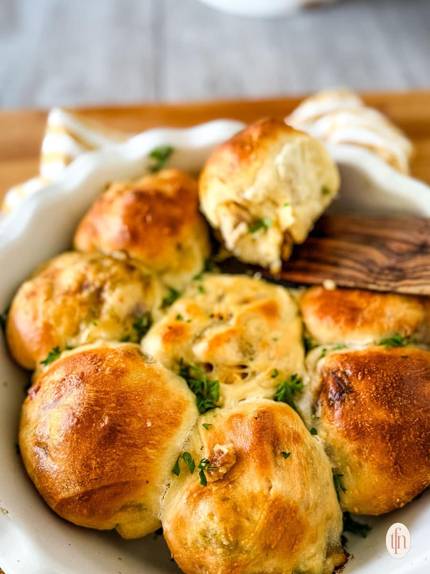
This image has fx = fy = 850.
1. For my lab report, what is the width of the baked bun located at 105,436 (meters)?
0.071
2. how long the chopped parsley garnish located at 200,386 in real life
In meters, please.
0.024
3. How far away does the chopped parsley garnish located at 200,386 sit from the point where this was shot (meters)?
0.348
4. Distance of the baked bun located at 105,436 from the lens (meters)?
0.323
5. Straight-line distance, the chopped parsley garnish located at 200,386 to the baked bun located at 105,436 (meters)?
0.046
